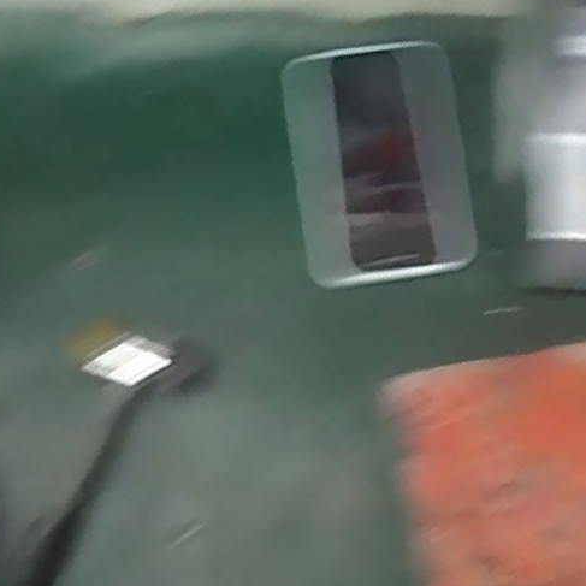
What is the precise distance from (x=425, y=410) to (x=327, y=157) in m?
0.165

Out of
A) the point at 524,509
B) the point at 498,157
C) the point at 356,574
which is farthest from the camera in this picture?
the point at 498,157

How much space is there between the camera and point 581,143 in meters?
0.368

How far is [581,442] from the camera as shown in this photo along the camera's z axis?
36.8 cm

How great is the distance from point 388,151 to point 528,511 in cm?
20.9

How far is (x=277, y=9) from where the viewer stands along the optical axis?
1.634ft

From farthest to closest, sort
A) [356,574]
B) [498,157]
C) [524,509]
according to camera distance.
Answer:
[498,157], [356,574], [524,509]

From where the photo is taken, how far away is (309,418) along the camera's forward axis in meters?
0.441

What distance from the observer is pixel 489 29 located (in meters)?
0.460

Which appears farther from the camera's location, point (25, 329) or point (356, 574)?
point (25, 329)

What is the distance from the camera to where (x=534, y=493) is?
364mm

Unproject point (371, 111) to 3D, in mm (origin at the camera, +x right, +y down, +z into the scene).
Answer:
(46, -107, 468)

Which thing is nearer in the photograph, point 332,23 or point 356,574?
point 356,574

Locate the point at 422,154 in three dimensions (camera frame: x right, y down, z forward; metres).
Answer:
(0.075, -0.080, 0.456)

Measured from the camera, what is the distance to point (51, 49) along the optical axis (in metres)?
0.487

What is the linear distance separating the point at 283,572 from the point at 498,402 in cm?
14.2

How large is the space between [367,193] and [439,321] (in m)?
0.083

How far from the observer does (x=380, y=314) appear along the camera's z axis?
1.465 feet

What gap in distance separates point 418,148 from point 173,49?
0.162m

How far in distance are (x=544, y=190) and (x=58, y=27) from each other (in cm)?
30.3

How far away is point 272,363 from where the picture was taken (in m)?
0.447

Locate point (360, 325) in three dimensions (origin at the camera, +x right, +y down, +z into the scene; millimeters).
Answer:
(38, 18, 447)
